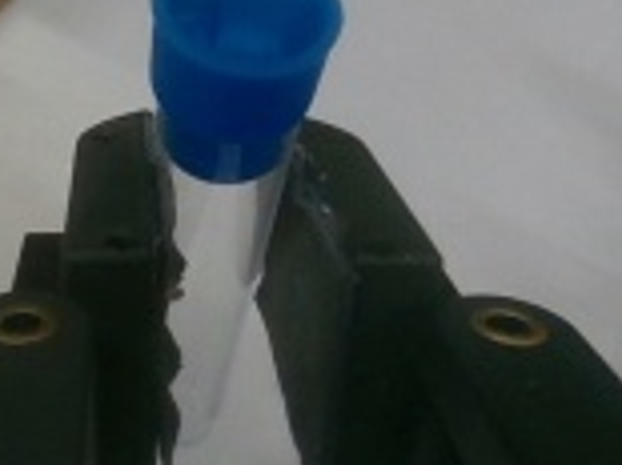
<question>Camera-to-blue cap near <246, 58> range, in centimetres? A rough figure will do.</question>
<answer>7 centimeters</answer>
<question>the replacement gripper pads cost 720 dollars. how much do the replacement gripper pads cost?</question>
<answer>720 dollars</answer>
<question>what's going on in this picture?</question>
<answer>a dark gripper is holding a clear tube with a blue cap over a plain pale surface.</answer>
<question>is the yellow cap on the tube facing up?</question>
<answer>the cap is blue, not yellow</answer>
